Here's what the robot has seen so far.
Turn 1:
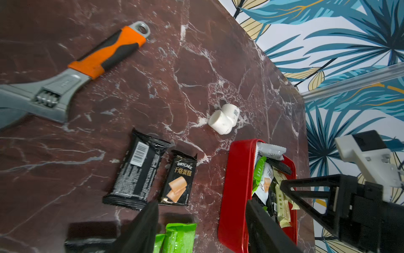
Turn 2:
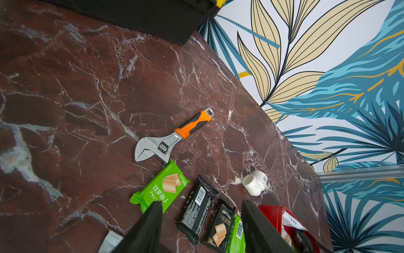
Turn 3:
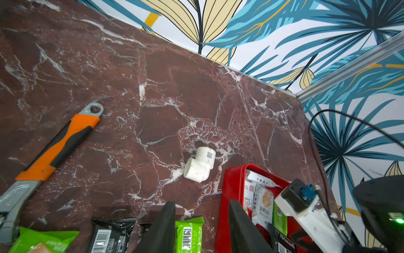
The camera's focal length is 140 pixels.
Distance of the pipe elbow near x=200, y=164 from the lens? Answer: 9.8 inches
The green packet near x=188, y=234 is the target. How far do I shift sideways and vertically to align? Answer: left 0.8 inches and down 5.9 inches
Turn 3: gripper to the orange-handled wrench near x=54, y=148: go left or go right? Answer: left
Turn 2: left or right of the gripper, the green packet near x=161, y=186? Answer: left
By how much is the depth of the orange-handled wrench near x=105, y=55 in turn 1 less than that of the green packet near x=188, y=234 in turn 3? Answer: 1.8 inches
